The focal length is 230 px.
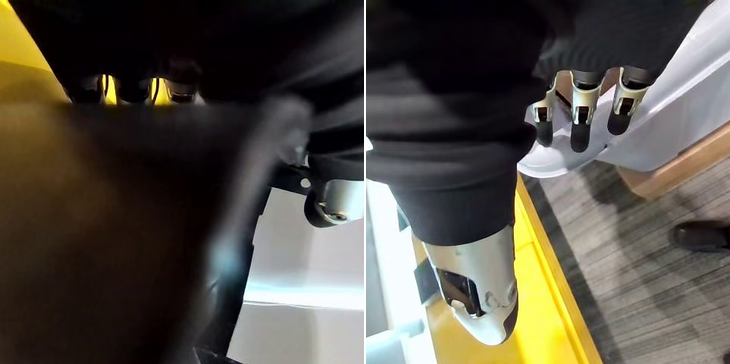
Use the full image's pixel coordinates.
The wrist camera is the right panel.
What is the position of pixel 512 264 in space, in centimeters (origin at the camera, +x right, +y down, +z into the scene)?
(-1.2, 2.8, 7.6)

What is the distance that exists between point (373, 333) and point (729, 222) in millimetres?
1154

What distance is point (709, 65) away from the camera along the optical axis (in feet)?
0.62

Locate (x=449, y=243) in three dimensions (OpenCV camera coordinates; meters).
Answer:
(-0.026, 0.016, 0.061)

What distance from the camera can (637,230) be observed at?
600 millimetres

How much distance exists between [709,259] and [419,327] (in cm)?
104.6

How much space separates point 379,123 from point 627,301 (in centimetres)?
67.3

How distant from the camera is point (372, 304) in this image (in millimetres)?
836

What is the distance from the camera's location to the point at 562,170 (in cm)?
20.4

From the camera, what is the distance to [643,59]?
0.08 metres

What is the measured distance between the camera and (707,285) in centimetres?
50.8

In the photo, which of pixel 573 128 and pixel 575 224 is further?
pixel 575 224

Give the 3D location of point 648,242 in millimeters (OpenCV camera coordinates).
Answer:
(256, 153, 583)

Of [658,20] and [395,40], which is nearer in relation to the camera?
[395,40]

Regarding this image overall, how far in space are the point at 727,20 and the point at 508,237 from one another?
0.21 m

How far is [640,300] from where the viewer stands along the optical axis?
0.57 metres

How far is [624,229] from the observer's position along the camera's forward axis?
24.34 inches

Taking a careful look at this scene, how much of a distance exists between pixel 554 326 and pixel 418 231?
484 mm

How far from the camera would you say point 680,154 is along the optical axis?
398 mm

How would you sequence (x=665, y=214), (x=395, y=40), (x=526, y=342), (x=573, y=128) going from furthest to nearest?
(x=665, y=214), (x=526, y=342), (x=573, y=128), (x=395, y=40)

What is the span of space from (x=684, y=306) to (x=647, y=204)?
0.805 ft

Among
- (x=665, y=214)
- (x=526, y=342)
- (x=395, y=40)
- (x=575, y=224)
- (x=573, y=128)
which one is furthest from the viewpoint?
(x=575, y=224)

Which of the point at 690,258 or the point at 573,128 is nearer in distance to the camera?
the point at 573,128
